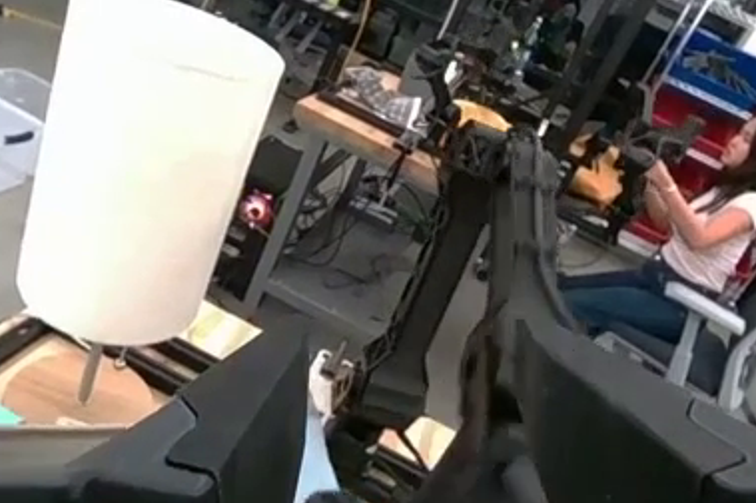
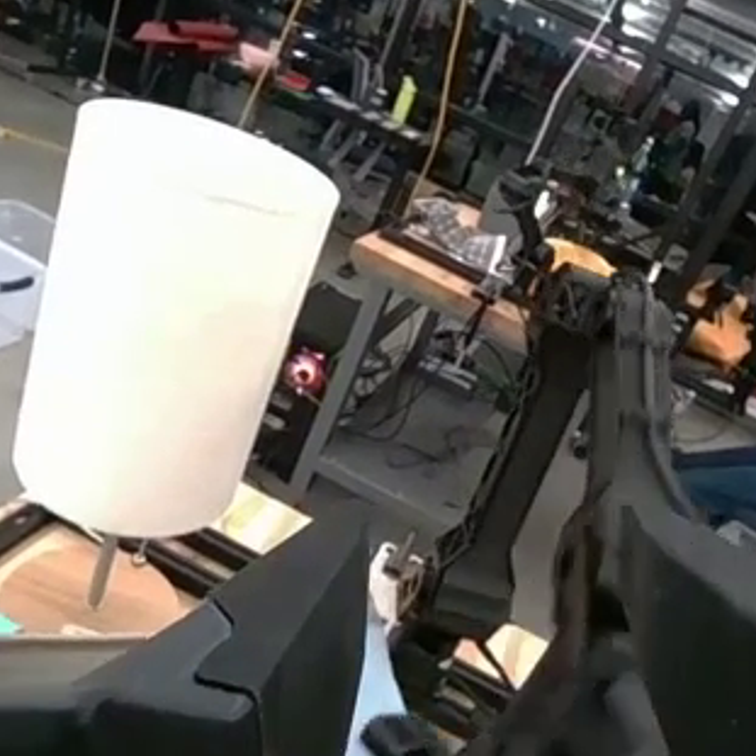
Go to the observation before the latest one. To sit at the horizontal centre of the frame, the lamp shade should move right.
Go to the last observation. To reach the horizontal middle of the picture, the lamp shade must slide right.
